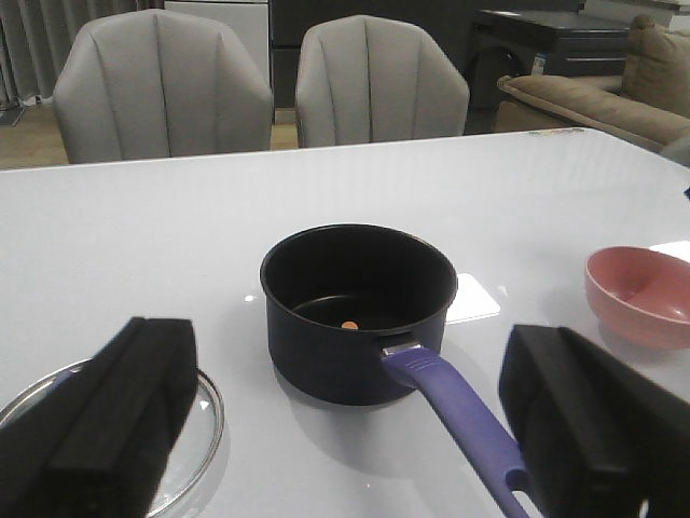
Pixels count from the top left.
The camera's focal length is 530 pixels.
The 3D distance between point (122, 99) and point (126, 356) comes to 131.9 cm.
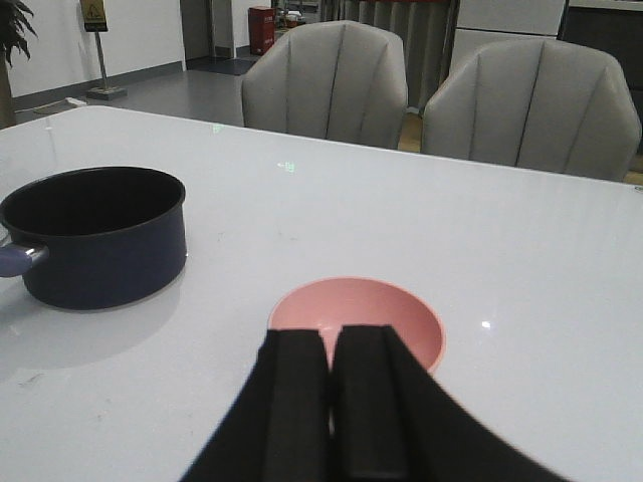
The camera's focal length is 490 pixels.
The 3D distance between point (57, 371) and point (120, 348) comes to 4.9 cm.
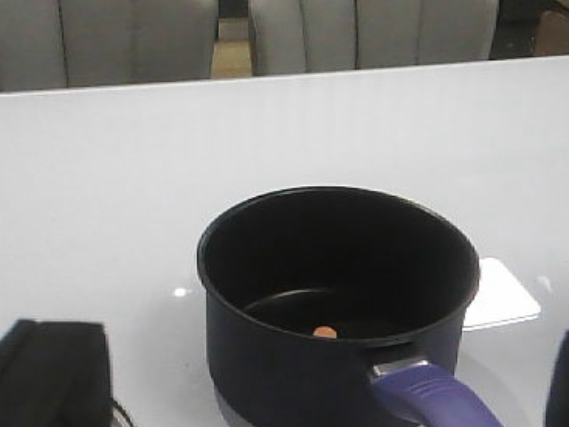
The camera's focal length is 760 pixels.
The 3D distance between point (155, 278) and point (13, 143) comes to 28.8 cm.
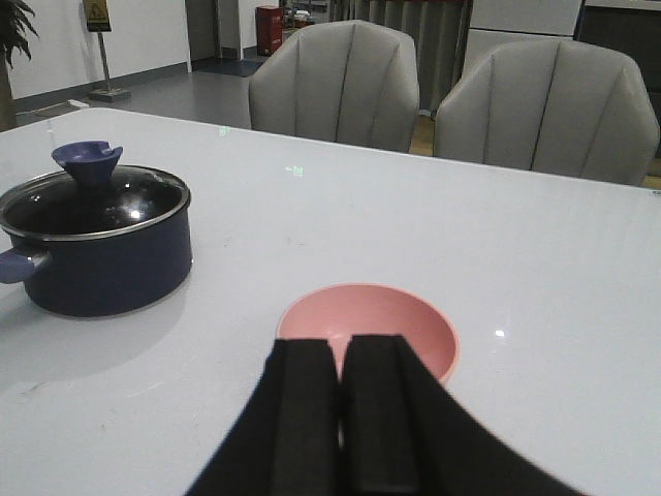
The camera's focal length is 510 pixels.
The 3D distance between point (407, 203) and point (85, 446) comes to 51.5 cm.
